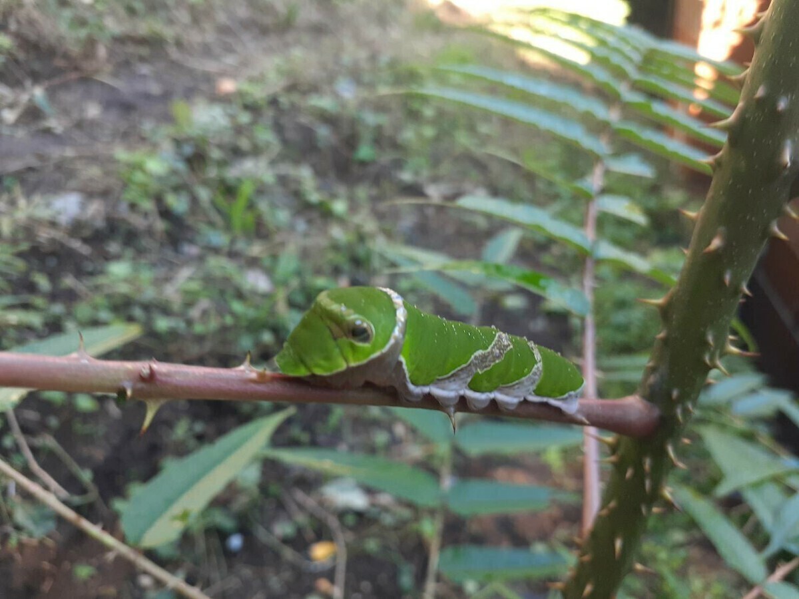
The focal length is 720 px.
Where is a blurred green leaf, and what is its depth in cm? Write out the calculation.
Pixel: (523, 116)
Edge pixels: (413, 90), (603, 144)
Size in pixels = √((603 − 413)² + (144 − 90)²) = 198 px
Real size ≈ 6.5 cm
Depth = focal length × real size ÷ size in pixels = 720 × 6.5 ÷ 198 = 23.6 cm
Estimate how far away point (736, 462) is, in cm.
25.2
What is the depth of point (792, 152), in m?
0.147
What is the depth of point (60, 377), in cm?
12.0
